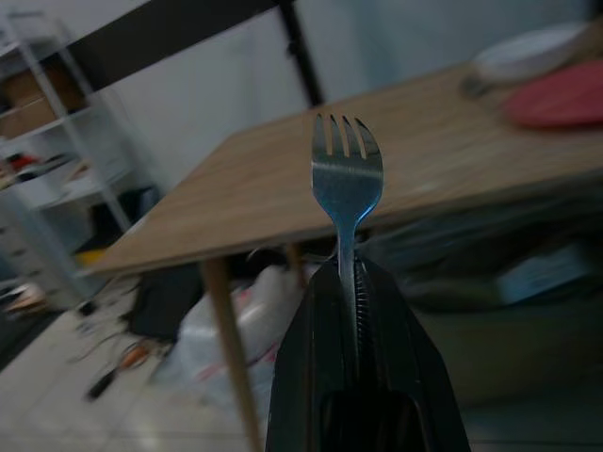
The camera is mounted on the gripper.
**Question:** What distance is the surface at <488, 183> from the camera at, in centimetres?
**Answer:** Seen from the camera, the surface at <488, 183> lies at a depth of 39 cm.

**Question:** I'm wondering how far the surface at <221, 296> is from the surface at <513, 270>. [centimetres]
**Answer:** The straight-line distance between the surface at <513, 270> and the surface at <221, 296> is 49 cm.

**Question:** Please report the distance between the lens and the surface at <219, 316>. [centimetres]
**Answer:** The surface at <219, 316> is at a depth of 68 cm.

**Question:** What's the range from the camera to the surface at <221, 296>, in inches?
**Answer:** The distance between the lens and the surface at <221, 296> is 26 in.

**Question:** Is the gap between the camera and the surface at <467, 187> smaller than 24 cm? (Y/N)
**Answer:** N

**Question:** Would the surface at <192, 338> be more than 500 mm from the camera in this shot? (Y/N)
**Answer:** Y

